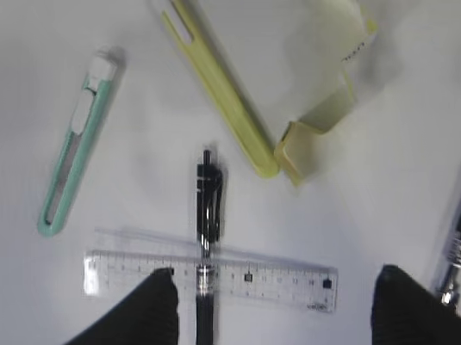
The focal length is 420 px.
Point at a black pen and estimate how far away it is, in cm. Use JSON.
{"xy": [206, 259], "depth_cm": 27.2}
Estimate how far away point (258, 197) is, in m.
0.27
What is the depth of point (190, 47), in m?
0.25
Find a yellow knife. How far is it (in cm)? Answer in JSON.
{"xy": [224, 90], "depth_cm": 25.4}
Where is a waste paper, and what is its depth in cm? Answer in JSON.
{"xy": [330, 77], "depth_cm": 25.0}
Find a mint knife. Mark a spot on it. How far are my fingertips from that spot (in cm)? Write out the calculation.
Where the fingertips would meet: at (271, 278), depth ~ 12.1 cm
Mint knife: at (74, 164), depth ~ 28.6 cm
Ahead = object depth - fingertip depth = 28.6 - 12.1 = 16.5 cm
Right of the fingertips ~ -13.3 cm
Down from the fingertips ~ -4.3 cm
Straight-line distance = sqrt(ahead**2 + right**2 + down**2) = sqrt(16.5**2 + (-13.3)**2 + (-4.3)**2) = 21.6 cm
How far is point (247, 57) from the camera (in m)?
0.26
